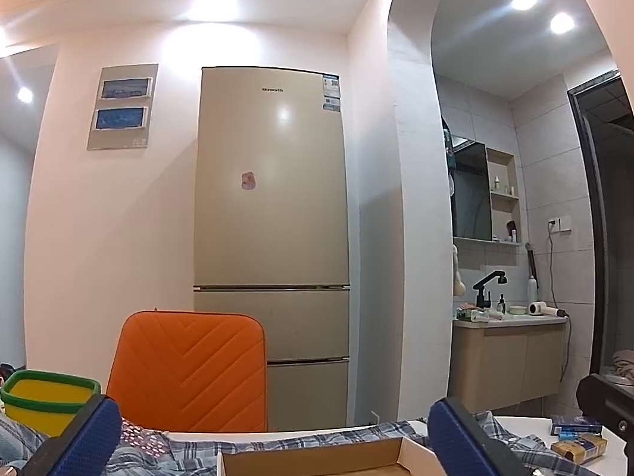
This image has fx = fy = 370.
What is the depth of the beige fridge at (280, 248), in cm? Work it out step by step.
Real size: about 51.3 cm
Edges: (194, 248), (347, 248)
Size in pixels = 347 - 194 = 153 px
Depth = focal length * real size / size in pixels = 370 * 51.3 / 153 = 124.1 cm
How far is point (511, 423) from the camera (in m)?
0.510
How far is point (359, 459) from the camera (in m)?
0.420
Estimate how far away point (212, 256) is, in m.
1.166
